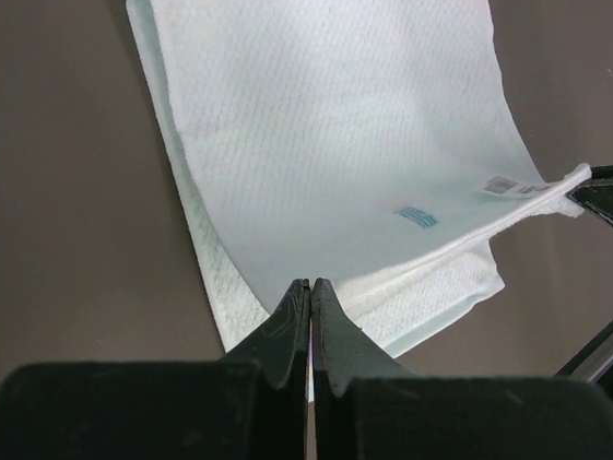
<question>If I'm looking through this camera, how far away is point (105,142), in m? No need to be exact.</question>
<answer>~0.20 metres</answer>
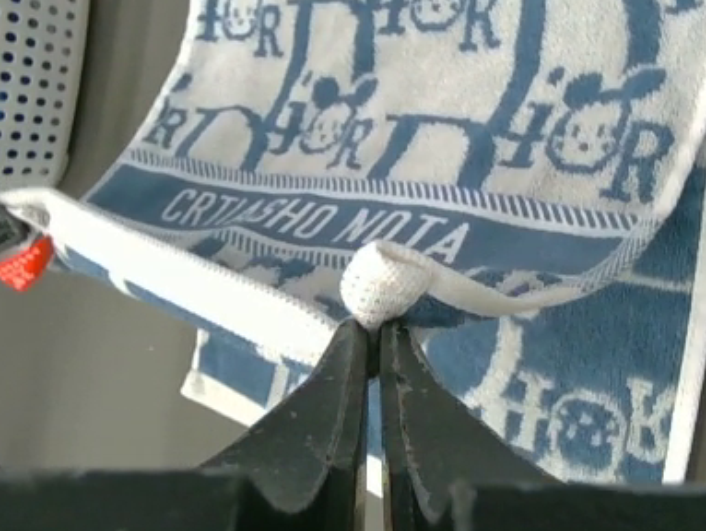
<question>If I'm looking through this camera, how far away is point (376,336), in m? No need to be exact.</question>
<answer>~0.13 metres</answer>
